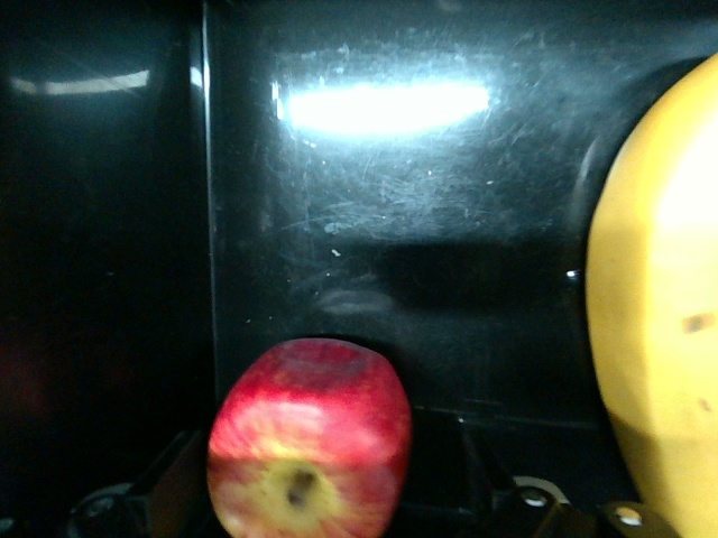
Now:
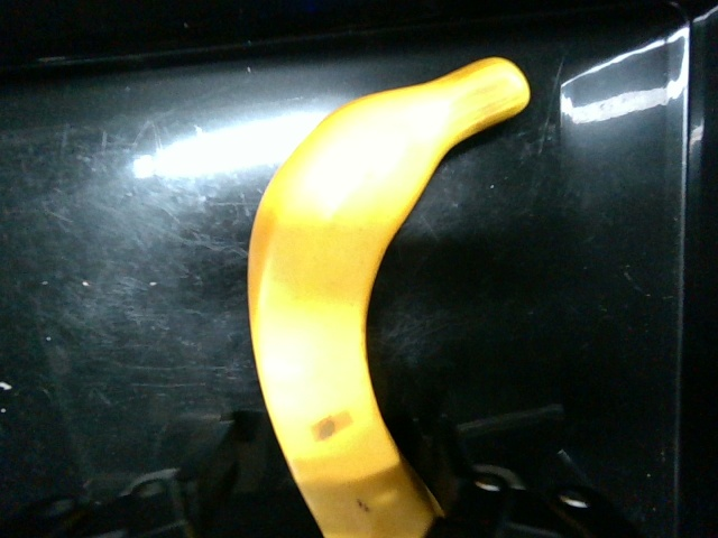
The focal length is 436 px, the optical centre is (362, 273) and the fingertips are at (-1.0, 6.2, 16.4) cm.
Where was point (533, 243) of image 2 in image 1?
out of view
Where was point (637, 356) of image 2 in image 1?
out of view
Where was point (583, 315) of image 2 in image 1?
out of view
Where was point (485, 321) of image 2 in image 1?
out of view
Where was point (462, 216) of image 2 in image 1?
out of view
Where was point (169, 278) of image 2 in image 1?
[506, 180]
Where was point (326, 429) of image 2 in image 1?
[694, 325]
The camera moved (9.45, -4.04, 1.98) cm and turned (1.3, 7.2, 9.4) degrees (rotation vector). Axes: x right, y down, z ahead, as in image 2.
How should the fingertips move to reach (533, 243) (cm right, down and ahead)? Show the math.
Same point in image 1: out of view, so can't triangulate
Estimated depth ≈ 15.2 cm
Right of the camera = (x - centre x) · depth / focal length = (533 - 362) · 15.2 / 436 = 6.0 cm
Down from the camera = (y - centre y) · depth / focal length = (243 - 273) · 15.2 / 436 = -1.0 cm
Offset = (right, down, depth) - fingertips = (6.0, -1.0, 15.2) - (-1.0, 6.2, 16.4) = (7.0, -7.2, -1.2) cm
Between the fingers? no
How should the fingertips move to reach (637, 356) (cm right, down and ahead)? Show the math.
Same point in image 1: out of view, so can't triangulate
Estimated depth ≈ 16.0 cm
Right of the camera = (x - centre x) · depth / focal length = (637 - 362) · 16.0 / 436 = 10.1 cm
Down from the camera = (y - centre y) · depth / focal length = (356 - 273) · 16.0 / 436 = 3.0 cm
Offset = (right, down, depth) - fingertips = (10.1, 3.0, 16.0) - (-1.0, 6.2, 16.4) = (11.1, -3.2, -0.4) cm
Between the fingers? no
